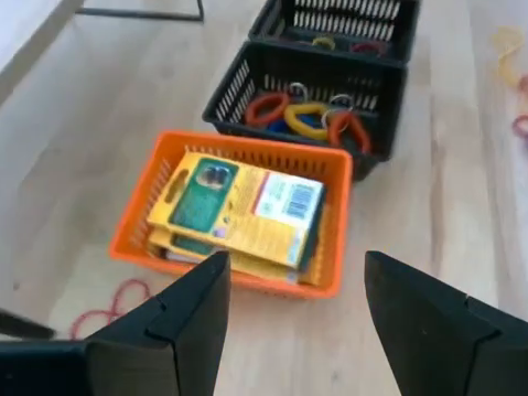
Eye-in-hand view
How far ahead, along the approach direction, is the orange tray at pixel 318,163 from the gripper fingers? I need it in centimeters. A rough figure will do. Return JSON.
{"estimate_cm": 17}
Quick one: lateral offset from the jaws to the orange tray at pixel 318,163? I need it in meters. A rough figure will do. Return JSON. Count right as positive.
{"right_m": 0.03}
